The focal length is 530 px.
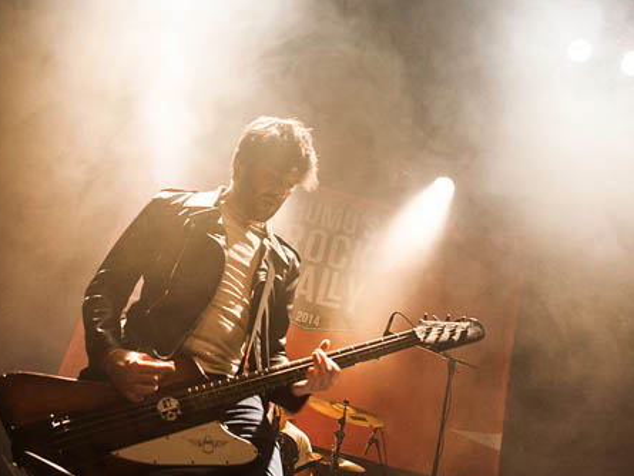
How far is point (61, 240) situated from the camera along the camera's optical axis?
426 centimetres

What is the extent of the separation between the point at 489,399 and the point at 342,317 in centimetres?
139

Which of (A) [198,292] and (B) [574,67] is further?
(B) [574,67]

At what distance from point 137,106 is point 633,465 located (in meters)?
5.15

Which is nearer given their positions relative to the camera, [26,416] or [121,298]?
[26,416]

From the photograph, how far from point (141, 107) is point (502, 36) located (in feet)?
11.5

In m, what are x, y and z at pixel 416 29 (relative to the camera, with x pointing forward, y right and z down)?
(5.16, 1.01, -2.11)

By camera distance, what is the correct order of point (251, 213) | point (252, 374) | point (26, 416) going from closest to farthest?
point (26, 416) < point (252, 374) < point (251, 213)

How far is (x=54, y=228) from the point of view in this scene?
13.9 feet

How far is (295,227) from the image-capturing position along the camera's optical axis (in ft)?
15.2

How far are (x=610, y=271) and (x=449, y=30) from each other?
2.78 m

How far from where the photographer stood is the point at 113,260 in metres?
2.15

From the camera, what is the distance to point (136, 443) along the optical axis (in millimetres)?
1795

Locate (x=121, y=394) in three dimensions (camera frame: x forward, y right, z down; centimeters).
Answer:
(181, -64, 51)

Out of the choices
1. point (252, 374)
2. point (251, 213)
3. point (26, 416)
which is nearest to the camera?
point (26, 416)

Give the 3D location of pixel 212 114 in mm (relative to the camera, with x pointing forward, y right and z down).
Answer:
(4770, -942, -1129)

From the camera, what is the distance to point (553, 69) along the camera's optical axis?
502 centimetres

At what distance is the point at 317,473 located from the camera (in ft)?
12.4

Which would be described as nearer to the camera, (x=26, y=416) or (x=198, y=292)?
(x=26, y=416)

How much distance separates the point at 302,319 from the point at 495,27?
3.39 meters

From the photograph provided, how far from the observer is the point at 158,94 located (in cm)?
465

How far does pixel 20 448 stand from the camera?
1677 millimetres

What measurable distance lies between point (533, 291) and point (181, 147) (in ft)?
11.2
